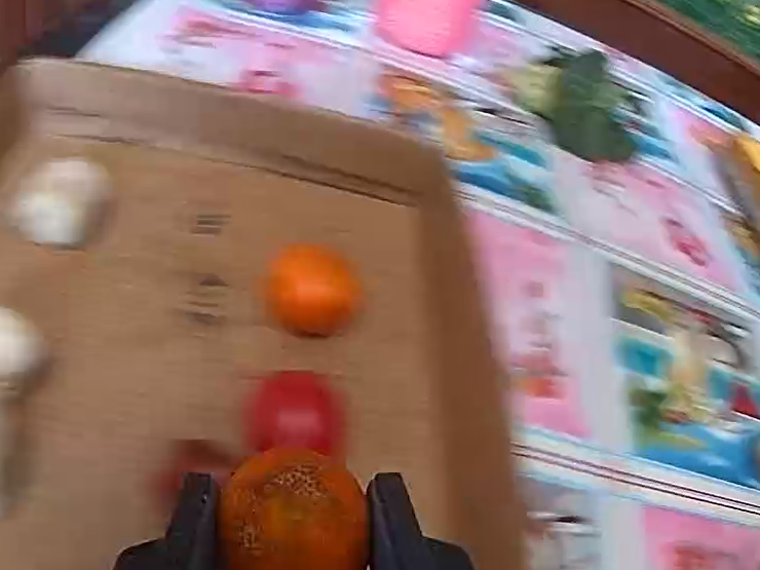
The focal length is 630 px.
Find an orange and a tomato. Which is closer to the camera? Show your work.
Orange: pixel (294, 540), depth ≈ 10.5 cm
Tomato: pixel (294, 406), depth ≈ 17.9 cm
Depths: 10.5 < 17.9
Answer: orange
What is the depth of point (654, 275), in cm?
32.5
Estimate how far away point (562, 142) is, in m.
0.395
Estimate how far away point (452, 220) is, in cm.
25.6
